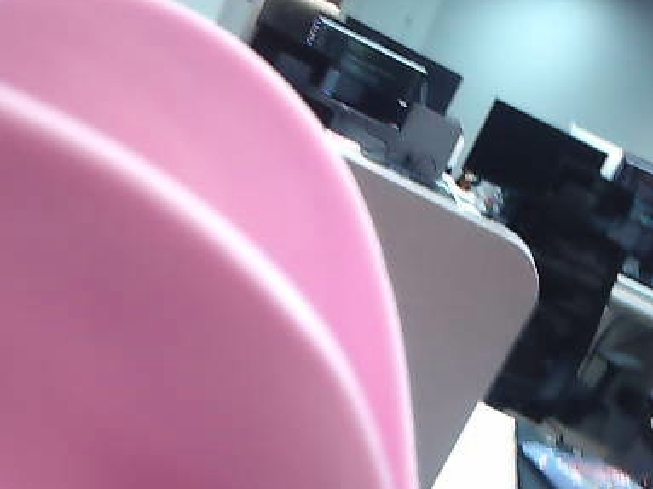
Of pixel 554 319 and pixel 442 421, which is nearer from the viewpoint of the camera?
pixel 442 421

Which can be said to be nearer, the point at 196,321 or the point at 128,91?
the point at 196,321

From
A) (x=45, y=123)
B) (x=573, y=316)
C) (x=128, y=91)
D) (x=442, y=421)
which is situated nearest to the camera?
(x=45, y=123)

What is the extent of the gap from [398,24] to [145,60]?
5752 millimetres

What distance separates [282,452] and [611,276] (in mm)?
2889

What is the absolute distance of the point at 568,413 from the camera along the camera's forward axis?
3.06 metres

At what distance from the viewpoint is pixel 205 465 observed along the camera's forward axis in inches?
2.89

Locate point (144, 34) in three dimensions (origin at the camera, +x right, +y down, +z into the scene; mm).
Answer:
(-22, -26, 99)

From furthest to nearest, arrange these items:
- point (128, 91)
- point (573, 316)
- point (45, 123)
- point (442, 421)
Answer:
1. point (573, 316)
2. point (442, 421)
3. point (128, 91)
4. point (45, 123)

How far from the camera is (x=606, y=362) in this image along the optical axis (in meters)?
2.80

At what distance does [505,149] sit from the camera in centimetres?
350.1

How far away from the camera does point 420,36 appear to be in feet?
18.33

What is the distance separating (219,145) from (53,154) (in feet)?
0.11

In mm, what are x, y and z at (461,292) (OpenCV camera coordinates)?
(86, 31, 491)

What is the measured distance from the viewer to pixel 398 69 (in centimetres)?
414.4

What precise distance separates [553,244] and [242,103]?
2.84 meters

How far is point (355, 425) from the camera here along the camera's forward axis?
2.90 inches

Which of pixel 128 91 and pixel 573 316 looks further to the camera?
pixel 573 316

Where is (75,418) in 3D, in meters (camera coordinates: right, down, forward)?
(-0.023, 0.016, 0.073)

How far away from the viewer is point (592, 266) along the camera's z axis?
278.2 centimetres

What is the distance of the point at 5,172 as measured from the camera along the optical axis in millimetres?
67

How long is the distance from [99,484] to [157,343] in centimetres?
1.6
